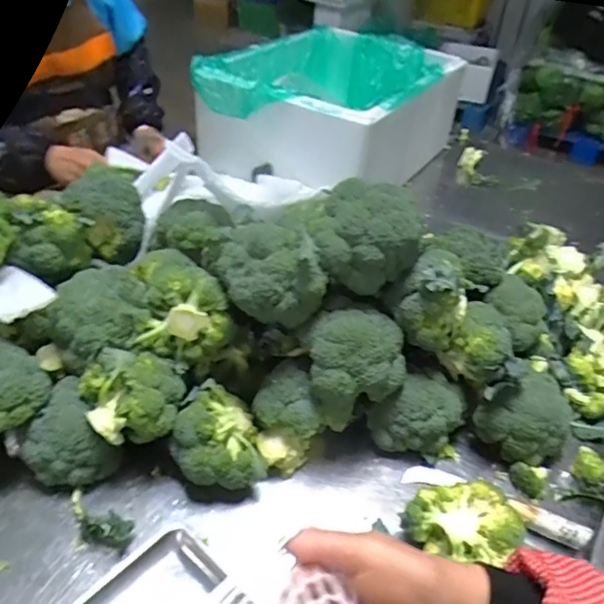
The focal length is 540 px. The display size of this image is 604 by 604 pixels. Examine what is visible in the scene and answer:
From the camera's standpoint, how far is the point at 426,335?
631mm

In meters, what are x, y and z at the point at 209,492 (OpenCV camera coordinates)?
(-0.109, 0.226, 0.635)

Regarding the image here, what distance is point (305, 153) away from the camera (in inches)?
44.99

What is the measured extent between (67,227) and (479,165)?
95.3 cm

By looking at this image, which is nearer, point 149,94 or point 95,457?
point 95,457

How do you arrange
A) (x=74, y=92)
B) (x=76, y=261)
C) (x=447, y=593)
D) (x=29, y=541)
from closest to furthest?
(x=447, y=593)
(x=29, y=541)
(x=76, y=261)
(x=74, y=92)

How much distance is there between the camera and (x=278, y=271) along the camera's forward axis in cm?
57.0

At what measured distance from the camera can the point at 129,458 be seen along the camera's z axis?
0.64 m

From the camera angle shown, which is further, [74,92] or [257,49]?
[257,49]

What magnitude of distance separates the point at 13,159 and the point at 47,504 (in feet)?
1.94

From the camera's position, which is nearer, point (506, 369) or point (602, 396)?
point (506, 369)

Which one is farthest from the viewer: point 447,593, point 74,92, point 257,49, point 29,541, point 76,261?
point 257,49

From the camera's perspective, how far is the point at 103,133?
3.543 ft

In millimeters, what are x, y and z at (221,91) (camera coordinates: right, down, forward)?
(-157, -412, 1049)

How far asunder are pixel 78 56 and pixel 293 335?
70.7cm

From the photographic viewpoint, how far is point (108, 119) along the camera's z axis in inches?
42.52

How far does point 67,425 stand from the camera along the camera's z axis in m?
0.59

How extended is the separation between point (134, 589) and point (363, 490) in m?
0.32

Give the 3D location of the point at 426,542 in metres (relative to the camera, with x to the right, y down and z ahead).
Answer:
(0.133, 0.257, 0.573)

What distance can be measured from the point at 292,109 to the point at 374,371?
0.62 meters

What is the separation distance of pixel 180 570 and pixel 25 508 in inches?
10.23

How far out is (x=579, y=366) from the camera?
2.467ft

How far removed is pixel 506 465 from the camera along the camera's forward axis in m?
0.68
